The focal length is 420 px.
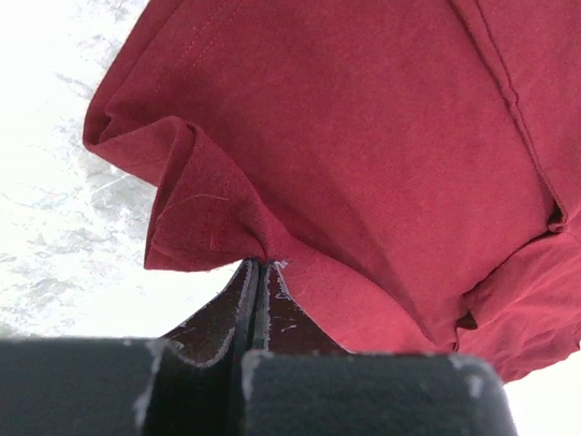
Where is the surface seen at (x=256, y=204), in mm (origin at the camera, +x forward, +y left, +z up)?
(170, 14, 5)

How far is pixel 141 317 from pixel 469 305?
28.0 centimetres

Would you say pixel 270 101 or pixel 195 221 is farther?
pixel 270 101

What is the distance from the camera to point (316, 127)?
22.4cm

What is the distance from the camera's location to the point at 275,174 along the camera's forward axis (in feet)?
0.770

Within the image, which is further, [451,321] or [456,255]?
[451,321]

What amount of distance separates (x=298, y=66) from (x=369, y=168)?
8.2 centimetres

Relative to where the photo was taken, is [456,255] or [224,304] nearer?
[224,304]

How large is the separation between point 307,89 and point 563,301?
39.6 cm

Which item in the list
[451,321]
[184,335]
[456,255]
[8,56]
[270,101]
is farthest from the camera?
[451,321]

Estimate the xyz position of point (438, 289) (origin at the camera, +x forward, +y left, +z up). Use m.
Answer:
(0.365, -0.128, -0.062)

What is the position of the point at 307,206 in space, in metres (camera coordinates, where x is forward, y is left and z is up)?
(0.257, -0.010, 0.007)

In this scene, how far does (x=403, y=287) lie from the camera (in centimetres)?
34.5

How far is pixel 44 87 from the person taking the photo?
0.561ft

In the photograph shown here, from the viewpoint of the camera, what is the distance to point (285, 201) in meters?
0.249

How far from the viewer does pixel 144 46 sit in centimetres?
17.4

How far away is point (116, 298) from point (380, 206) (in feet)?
0.581

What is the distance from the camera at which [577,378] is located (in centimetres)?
66.7

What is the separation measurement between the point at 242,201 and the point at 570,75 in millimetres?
221

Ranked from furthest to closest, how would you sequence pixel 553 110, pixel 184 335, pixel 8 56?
pixel 553 110, pixel 8 56, pixel 184 335

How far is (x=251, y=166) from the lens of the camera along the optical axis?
22.7cm

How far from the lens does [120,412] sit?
1.20 inches

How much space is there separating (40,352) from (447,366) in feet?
0.107
